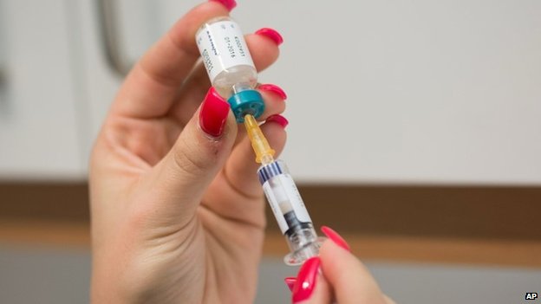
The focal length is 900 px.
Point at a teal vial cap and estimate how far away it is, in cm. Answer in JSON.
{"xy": [246, 104], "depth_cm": 33.1}
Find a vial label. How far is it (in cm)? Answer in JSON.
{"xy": [222, 48], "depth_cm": 34.5}
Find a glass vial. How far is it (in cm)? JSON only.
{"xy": [230, 66], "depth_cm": 34.1}
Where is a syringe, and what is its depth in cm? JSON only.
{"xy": [283, 197], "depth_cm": 32.4}
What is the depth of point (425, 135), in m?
0.407
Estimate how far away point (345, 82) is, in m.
0.413
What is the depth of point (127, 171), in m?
0.403
